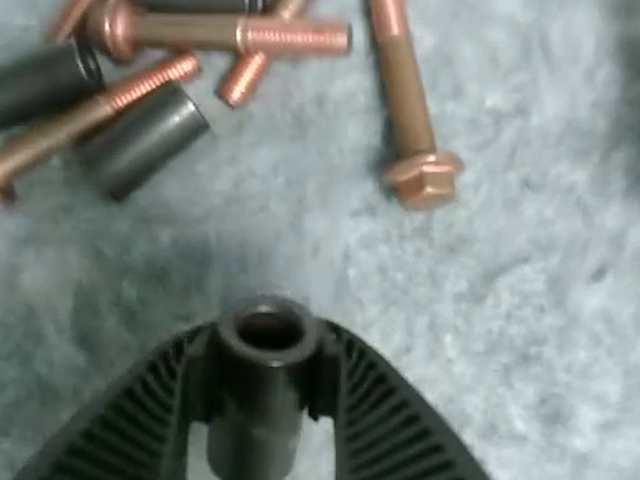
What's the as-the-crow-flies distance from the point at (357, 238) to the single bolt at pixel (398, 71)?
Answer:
Approx. 4.6 centimetres
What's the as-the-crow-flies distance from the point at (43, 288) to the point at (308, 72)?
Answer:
Approx. 9.4 centimetres
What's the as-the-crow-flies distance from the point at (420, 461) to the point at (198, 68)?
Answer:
Approx. 12.7 centimetres
